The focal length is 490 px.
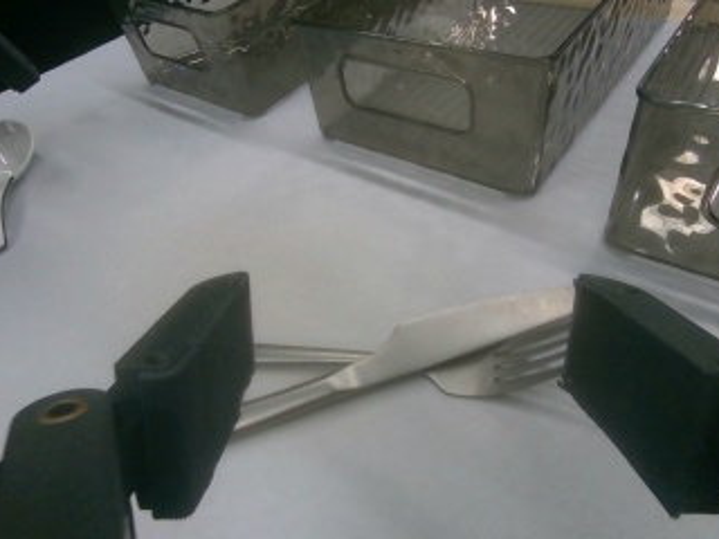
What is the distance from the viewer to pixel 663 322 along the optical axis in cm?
7.8

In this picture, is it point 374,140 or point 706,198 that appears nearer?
point 706,198

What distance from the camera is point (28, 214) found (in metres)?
0.320

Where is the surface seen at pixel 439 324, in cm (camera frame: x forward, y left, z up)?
(20.7, -3.4, -2.3)

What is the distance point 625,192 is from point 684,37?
0.078 metres

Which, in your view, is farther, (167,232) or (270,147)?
(270,147)

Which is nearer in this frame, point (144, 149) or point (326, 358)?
point (326, 358)

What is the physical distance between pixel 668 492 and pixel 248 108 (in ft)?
1.136

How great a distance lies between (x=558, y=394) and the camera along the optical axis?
18.5 centimetres

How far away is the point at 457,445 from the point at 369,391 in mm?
40

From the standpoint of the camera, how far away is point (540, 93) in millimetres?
215

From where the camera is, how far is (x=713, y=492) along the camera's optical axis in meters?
0.070

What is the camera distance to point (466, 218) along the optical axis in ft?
0.841

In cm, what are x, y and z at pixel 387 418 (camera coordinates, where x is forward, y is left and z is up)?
(18.9, -1.1, -5.8)

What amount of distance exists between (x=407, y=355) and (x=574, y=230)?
0.109m

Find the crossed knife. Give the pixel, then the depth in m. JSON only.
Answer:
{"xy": [419, 342], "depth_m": 0.205}

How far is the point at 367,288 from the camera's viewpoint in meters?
0.234

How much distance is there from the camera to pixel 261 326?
229mm
